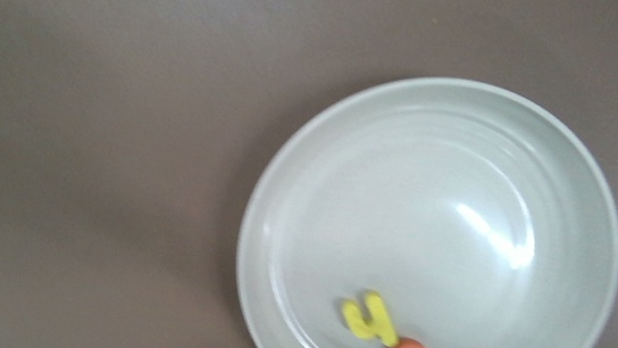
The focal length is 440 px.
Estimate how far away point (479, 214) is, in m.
0.24
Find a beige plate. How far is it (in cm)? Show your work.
Location: (434, 208)
Endpoints: (262, 173), (600, 334)
Size in pixels = √((600 - 262)² + (334 - 173)²) = 374 px
Actual size ≈ 19.9 cm
Depth = focal length × actual size / size in pixels = 440 × 19.9 / 374 = 23.4 cm
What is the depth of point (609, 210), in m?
0.22
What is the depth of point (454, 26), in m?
0.23
